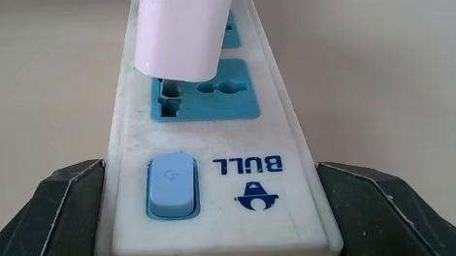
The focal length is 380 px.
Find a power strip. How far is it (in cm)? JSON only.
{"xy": [217, 217], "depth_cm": 8.6}
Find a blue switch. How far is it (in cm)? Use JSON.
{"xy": [172, 176], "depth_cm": 9.1}
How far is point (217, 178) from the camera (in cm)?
9.3
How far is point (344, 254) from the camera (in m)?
0.085
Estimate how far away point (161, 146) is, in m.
0.101
